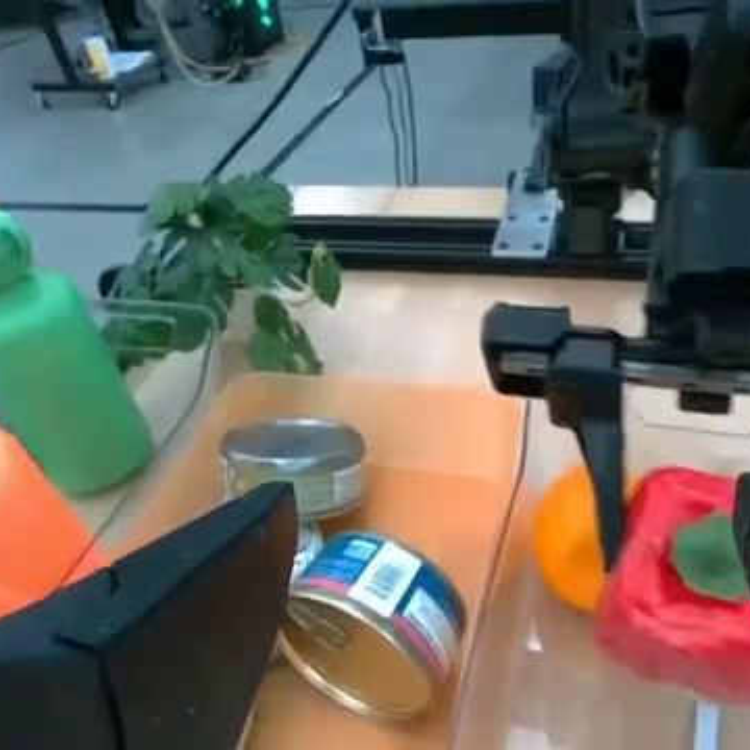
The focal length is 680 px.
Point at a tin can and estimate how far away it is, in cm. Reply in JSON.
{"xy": [376, 613], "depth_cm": 27.7}
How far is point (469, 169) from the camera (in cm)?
258.9
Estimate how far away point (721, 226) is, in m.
0.20
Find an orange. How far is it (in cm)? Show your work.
Pixel: (565, 544)
Edge pixels: (557, 478), (576, 606)
Size in the image = √((576 - 557)² + (606 - 478)²) = 129 px
True size ≈ 5.9 cm
Distance = focal length × true size / size in the image = 680 × 5.9 / 129 = 31.1 cm
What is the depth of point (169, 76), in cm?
422.5
